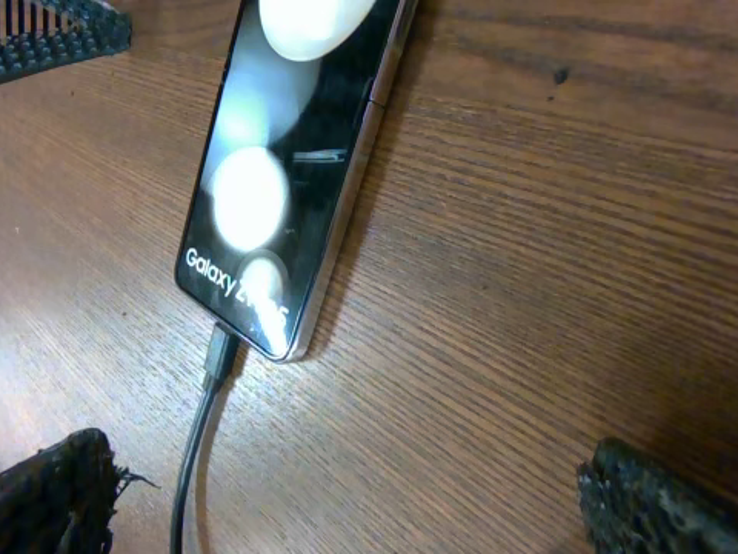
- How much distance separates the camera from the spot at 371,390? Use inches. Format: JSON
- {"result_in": 5.7}
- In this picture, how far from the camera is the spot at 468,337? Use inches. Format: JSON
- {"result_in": 5.0}
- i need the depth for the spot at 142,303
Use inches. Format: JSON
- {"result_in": 8.6}
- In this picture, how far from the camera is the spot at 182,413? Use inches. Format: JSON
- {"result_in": 7.8}
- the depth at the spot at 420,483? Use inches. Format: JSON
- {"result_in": 5.2}
